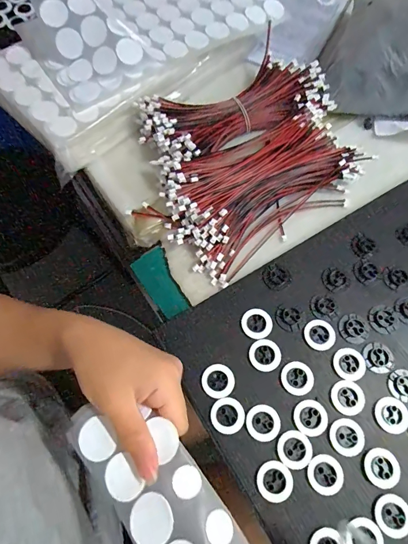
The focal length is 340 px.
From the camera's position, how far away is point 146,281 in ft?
1.183

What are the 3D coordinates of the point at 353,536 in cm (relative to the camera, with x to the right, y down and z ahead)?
(11.4, 20.1, 26.2)

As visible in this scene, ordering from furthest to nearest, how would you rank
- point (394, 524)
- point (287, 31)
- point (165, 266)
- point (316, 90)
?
point (287, 31)
point (316, 90)
point (165, 266)
point (394, 524)

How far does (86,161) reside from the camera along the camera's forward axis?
1.331ft

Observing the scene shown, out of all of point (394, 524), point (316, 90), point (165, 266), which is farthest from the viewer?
point (316, 90)

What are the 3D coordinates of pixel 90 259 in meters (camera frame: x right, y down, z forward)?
(-0.128, -0.015, 0.388)

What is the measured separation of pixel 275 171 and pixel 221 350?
0.647 feet

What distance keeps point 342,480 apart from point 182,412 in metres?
0.148

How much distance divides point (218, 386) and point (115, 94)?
33.7 cm

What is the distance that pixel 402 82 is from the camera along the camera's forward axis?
38.4 centimetres

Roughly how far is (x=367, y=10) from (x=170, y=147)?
11.46 inches

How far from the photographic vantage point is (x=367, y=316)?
33.0cm

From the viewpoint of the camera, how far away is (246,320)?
1.077 feet

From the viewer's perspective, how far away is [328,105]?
411 mm

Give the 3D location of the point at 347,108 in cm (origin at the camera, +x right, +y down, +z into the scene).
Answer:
(17.6, -20.0, 42.1)

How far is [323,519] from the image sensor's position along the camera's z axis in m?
0.267

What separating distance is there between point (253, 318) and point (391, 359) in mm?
130

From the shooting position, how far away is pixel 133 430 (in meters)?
0.227

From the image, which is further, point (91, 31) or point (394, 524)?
point (91, 31)

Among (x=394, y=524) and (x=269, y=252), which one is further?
(x=269, y=252)

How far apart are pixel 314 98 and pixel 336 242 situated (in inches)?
7.15

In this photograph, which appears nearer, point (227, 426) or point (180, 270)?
point (227, 426)

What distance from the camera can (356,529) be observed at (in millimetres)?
264
